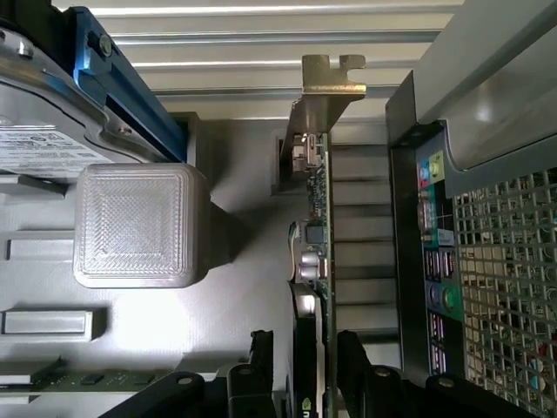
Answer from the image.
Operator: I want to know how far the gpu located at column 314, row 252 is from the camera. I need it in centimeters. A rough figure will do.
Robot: Roughly 14 centimeters.
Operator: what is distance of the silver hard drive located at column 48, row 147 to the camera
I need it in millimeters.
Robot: Depth: 139 millimeters.
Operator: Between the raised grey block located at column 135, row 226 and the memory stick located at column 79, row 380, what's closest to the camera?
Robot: Going with the raised grey block.
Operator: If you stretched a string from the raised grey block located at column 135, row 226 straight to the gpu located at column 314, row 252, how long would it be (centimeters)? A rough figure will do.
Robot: Roughly 8 centimeters.
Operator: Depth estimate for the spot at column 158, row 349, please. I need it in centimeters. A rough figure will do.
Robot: 21 centimeters from the camera.
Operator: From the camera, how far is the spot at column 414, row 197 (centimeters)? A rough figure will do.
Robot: It's about 21 centimeters away.
